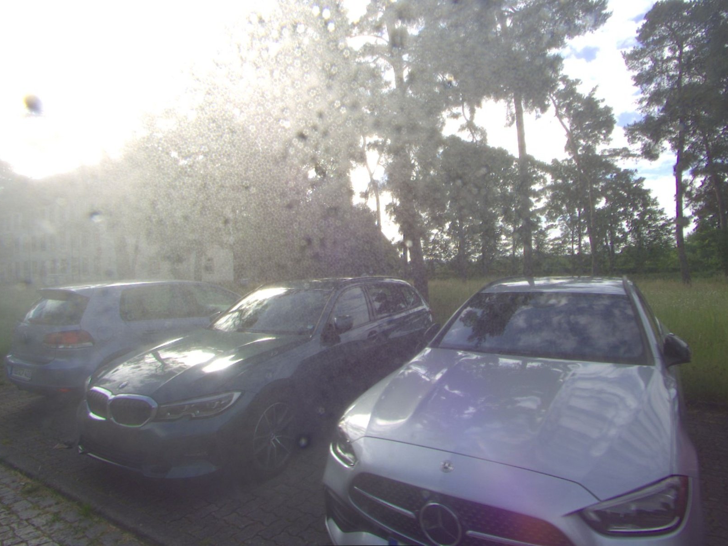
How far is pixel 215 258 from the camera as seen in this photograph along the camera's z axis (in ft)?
212

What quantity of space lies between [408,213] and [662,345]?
31.0 feet

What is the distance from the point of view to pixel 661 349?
2.82m

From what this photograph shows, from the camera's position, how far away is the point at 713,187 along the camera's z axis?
4259 cm

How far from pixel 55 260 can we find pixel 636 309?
7531 cm

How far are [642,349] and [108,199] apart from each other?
2292 cm

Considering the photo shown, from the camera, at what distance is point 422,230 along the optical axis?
11766 millimetres

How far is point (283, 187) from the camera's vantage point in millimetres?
8998

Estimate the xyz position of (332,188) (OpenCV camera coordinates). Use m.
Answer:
(-1.64, -4.21, 23.32)

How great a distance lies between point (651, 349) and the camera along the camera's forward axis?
2.76m

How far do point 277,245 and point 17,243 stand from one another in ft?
212

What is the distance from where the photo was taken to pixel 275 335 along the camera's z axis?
4385mm

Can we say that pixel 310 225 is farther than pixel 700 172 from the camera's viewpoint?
No

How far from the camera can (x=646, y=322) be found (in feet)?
9.65

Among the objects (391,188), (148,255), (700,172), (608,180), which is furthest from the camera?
(148,255)

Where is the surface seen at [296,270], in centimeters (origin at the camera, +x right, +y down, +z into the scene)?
(-370, -10, 2467)

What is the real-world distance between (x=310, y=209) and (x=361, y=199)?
14444 mm

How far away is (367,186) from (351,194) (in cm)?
1462

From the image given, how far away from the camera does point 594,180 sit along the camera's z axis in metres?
49.2

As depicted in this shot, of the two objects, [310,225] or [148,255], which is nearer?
[310,225]

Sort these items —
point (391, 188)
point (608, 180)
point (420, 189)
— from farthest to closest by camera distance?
1. point (608, 180)
2. point (420, 189)
3. point (391, 188)

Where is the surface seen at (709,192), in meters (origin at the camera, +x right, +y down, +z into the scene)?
(31.82, -7.10, 40.89)

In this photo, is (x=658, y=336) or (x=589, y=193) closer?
(x=658, y=336)
